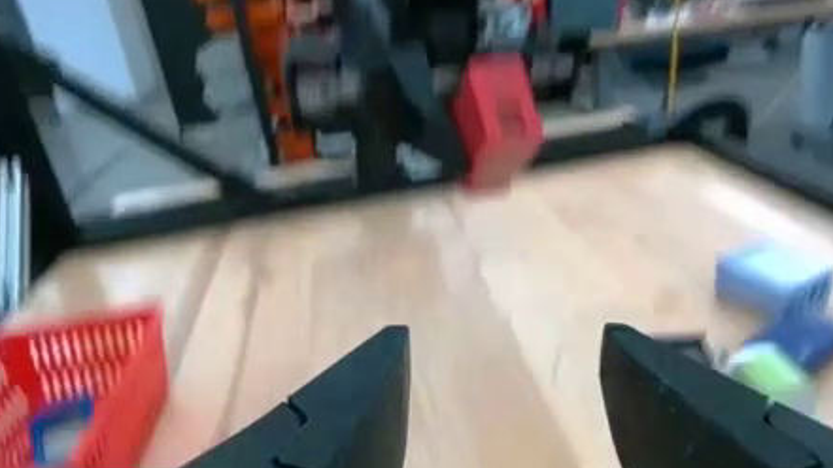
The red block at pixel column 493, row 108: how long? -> 6 centimetres
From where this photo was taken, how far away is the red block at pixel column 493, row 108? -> 28 centimetres
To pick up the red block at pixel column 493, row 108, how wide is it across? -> 4 centimetres
